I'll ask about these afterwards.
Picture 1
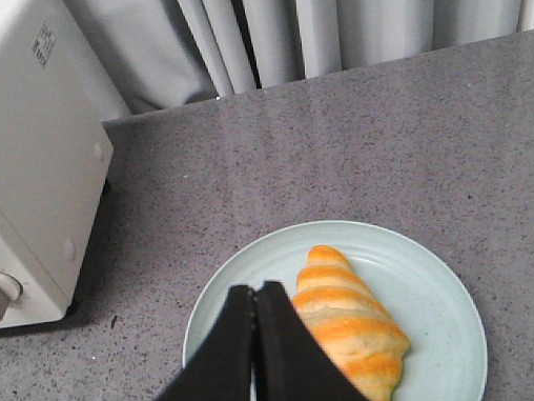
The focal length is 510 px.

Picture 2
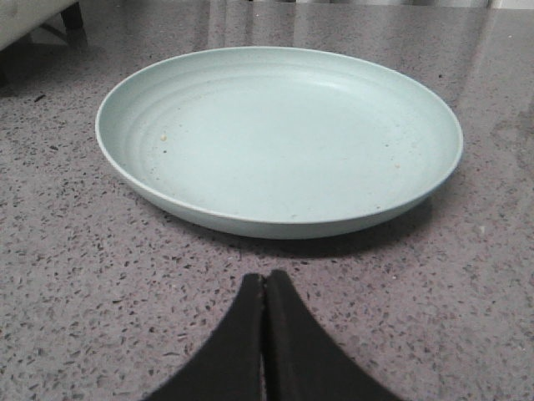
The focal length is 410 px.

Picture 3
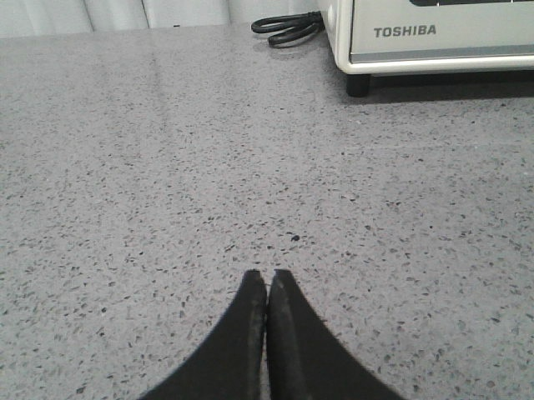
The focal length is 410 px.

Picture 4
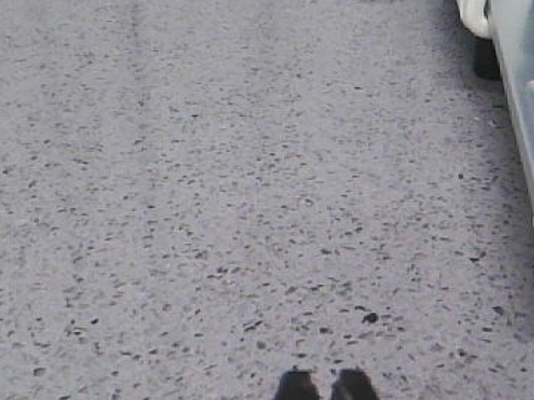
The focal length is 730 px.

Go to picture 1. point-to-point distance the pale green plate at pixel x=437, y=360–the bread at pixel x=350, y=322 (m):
0.072
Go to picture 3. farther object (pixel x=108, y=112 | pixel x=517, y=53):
pixel x=108, y=112
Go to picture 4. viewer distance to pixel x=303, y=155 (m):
0.270
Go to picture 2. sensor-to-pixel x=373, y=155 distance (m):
0.247
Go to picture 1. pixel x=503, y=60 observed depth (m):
0.575
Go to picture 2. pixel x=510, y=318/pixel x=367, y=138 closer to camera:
pixel x=510, y=318
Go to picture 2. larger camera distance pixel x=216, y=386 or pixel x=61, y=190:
pixel x=61, y=190
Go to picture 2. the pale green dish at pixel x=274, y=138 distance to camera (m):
0.262
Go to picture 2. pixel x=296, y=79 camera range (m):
0.316
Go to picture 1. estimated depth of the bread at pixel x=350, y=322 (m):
0.327
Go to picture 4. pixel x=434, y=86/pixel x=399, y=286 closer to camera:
pixel x=399, y=286
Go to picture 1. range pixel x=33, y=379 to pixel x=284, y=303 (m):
0.371
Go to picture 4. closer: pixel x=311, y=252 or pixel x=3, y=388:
pixel x=3, y=388
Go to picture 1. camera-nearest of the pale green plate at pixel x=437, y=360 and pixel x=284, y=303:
pixel x=284, y=303
